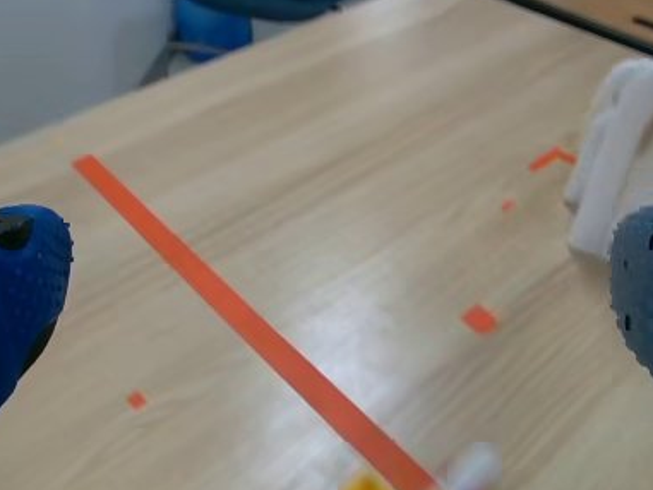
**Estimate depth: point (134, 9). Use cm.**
Estimated at 173.8 centimeters.

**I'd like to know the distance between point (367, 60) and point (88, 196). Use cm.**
Roughly 32.1 centimeters in a straight line.

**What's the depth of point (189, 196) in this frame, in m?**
About 0.521 meters from the camera.

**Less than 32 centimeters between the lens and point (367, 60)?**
no

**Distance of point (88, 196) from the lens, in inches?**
I'd say 20.3 inches.

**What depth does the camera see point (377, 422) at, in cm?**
Close to 38.4 centimeters.

